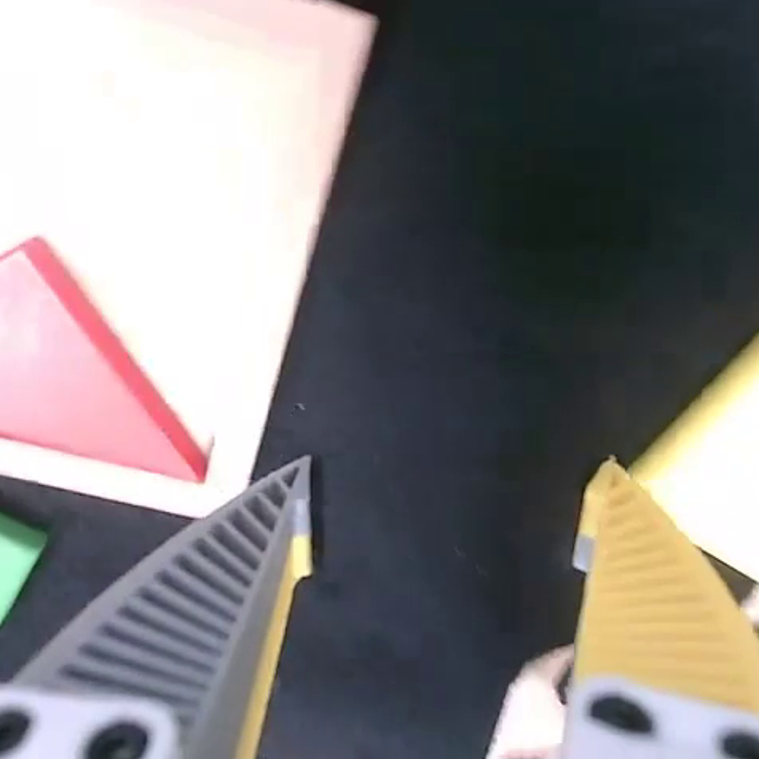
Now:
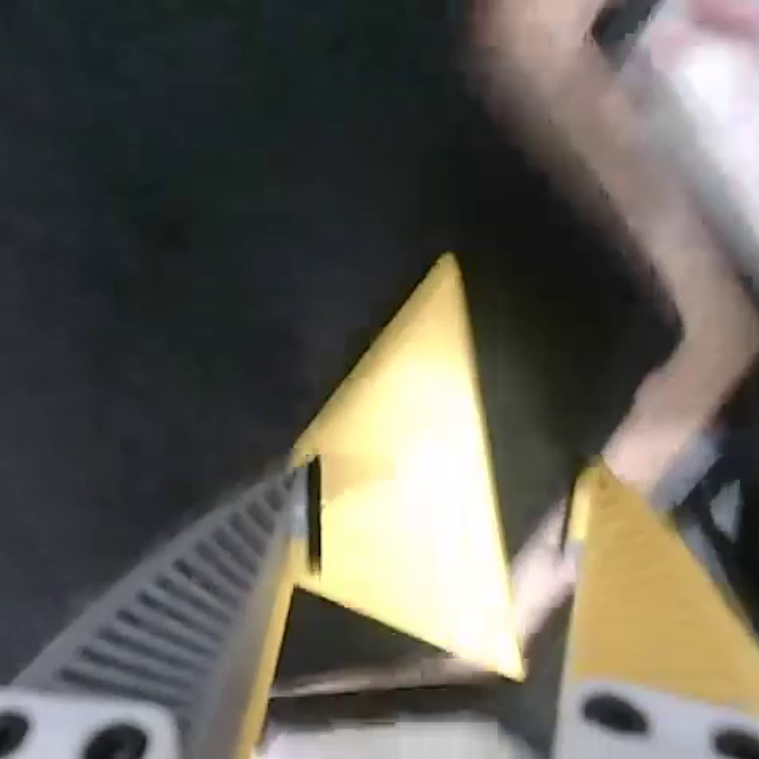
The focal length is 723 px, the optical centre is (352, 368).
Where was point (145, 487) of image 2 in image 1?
[538, 456]
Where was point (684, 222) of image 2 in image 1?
out of view
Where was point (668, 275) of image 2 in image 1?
out of view
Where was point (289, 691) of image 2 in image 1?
hidden
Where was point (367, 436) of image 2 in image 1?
[719, 404]
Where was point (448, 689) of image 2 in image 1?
hidden
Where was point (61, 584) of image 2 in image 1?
[447, 544]
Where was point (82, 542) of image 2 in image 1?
[475, 506]
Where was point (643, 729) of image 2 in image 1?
on the gripper
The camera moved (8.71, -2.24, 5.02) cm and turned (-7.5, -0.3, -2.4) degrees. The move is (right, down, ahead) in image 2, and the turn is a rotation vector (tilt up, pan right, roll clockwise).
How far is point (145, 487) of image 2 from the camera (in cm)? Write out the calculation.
Same point in image 1: (538, 456)
Lens distortion: small
Without the rotation = (538, 456) rotated by (7.5, 0.3, 2.4) degrees = (539, 369)
Shift in x = 539 - 145 = 394 px
Pixels from centre = 539 - 352 = 187 px
Depth = (focal length * move right - pixels from centre * move ahead) / shift = (723 * 8.71 - 187 * 5.02) / 394 = (6297.33 - 938.74) / 394 = 5358.59 / 394 = 13.6 cm
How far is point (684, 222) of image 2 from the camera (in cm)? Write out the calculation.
Same point in image 1: out of view, so can't triangulate
Estimated depth: about 10.5 cm
